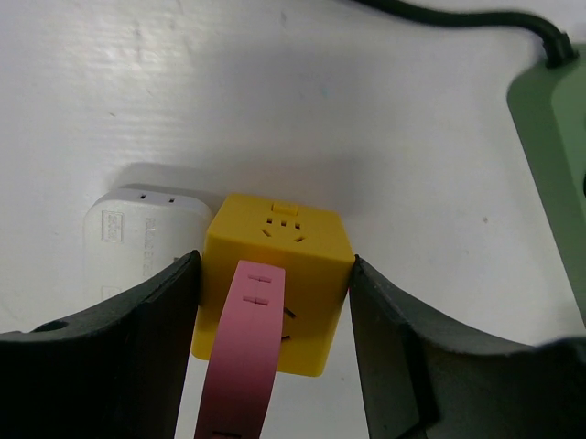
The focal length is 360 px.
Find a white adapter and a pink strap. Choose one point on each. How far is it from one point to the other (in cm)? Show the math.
White adapter: at (137, 242), depth ≈ 16.2 cm
Pink strap: at (243, 357), depth ≈ 8.8 cm
Offset across the image ≈ 6.3 cm
Depth offset = 16.2 − 8.8 = 7.4 cm
Total distance = √(offset across the image² + depth offset²) = √(6.3² + 7.4²) = 9.7 cm
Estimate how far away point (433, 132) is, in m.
0.194
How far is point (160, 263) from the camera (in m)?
0.166
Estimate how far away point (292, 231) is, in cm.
15.1
